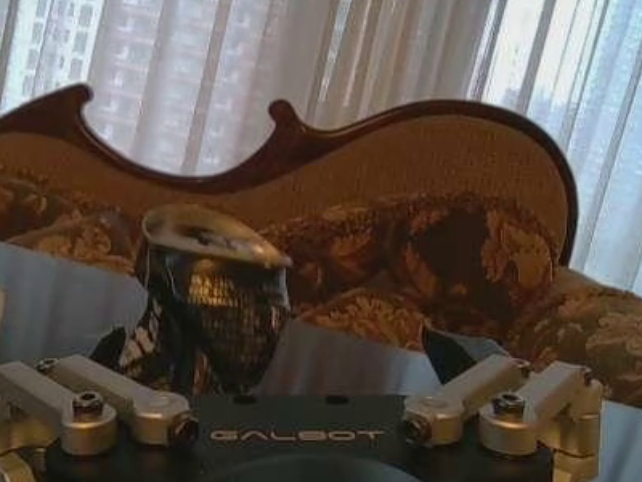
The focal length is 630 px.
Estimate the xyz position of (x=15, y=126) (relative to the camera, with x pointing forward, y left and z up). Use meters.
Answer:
(1.609, 0.835, 0.313)

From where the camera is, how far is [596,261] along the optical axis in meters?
2.341

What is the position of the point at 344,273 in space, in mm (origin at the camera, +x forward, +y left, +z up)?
(1400, -48, -70)

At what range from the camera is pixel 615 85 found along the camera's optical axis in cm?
223.7

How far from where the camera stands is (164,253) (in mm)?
208

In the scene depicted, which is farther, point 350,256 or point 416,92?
point 416,92

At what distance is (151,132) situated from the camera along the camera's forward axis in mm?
2222

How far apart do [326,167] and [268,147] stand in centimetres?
16.5

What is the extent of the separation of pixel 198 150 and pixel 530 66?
3.943 feet

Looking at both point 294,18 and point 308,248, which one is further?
point 294,18

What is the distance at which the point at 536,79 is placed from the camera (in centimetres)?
223.0

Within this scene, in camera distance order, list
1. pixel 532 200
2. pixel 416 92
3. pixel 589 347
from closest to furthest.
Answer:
pixel 589 347 < pixel 532 200 < pixel 416 92

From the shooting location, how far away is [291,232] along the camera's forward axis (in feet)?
4.708

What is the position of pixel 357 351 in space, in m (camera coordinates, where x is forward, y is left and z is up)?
(0.430, -0.023, -0.073)

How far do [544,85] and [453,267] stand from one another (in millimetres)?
1137

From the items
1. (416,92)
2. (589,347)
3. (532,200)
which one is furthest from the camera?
(416,92)

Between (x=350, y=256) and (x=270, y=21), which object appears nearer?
(x=350, y=256)

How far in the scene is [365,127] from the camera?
5.363 ft

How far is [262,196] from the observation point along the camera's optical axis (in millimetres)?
1637

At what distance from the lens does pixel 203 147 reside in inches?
88.06

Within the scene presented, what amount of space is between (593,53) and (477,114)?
2.862 feet

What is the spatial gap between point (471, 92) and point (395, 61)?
0.940ft

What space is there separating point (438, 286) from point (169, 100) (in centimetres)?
128.7
